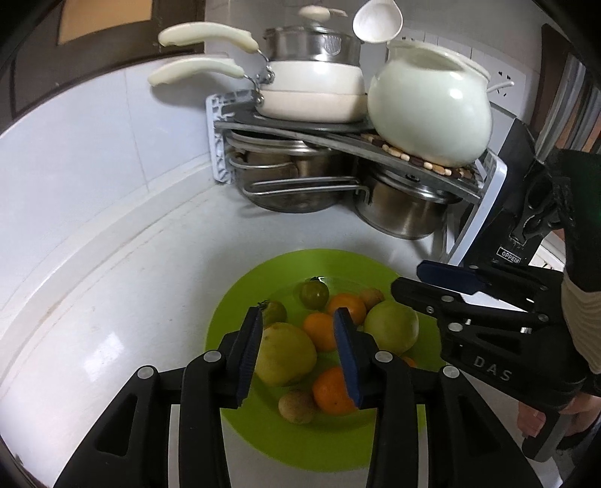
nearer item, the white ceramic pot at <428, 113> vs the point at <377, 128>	the white ceramic pot at <428, 113>
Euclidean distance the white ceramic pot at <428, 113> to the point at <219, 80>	32 centimeters
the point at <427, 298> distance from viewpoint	12 centimeters
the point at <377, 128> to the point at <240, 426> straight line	31 centimeters
